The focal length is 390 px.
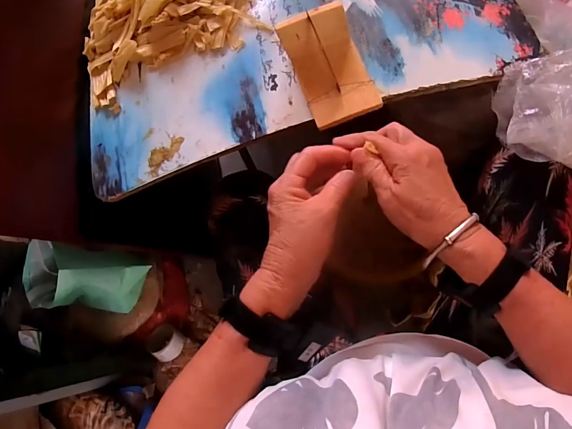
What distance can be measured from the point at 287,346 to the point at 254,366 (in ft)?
0.133

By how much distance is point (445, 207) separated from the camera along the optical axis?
29.4 centimetres

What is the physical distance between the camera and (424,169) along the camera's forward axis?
0.301 m

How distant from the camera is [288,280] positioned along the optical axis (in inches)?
12.27

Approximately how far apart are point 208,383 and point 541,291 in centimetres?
28.7

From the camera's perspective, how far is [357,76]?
0.395m

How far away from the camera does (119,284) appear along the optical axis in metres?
0.732

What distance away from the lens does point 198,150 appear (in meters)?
0.440

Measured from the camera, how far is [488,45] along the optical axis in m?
0.376

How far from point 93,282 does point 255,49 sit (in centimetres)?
52.2

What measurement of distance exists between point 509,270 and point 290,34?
0.317m

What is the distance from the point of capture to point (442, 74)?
38.4 cm

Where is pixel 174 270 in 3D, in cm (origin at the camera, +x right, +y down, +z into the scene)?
(-27.7, 13.1, 91.3)

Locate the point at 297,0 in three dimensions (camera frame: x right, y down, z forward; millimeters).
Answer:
(7, -280, 446)

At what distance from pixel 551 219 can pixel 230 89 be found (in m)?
0.395

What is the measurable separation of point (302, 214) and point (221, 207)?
0.673ft

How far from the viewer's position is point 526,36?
0.366 m

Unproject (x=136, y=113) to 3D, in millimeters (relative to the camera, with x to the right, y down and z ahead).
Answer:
(-200, -139, 477)
